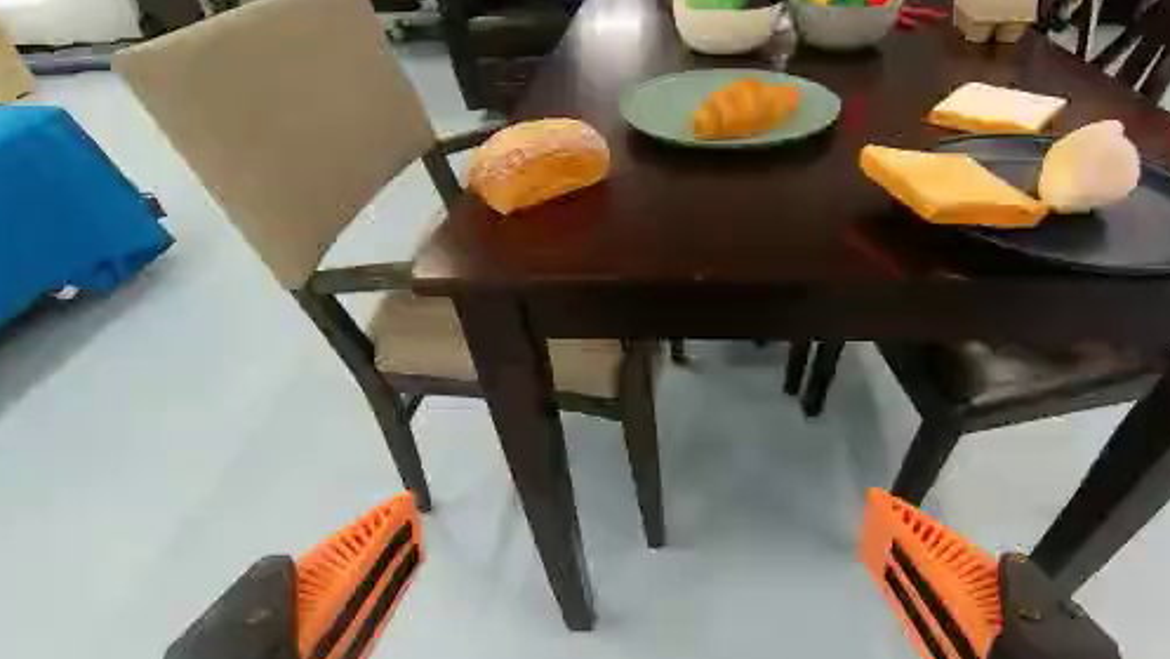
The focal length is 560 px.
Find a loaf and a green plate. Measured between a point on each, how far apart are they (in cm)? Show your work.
Loaf: pixel (537, 161), depth ~ 49.6 cm
Green plate: pixel (657, 104), depth ~ 67.7 cm
Difference in the image plane ~ 18.2 cm
Depth difference = 67.7 - 49.6 = 18.1 cm
Distance = sqrt(difference in the image plane**2 + depth difference**2) = sqrt(18.2**2 + 18.1**2) = 25.7 cm
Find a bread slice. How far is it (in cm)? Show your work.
Pixel: (945, 187)
Edge pixels: (876, 181), (1029, 196)
Span in pixels = sqrt((1029 - 876)**2 + (196 - 181)**2) = 154 px
Physical span ~ 11.9 cm
Depth = focal length * physical span / span in pixels = 560 * 11.9 / 154 = 43.3 cm
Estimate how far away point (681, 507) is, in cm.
112.3
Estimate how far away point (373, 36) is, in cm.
86.5
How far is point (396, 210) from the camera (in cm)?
205.0
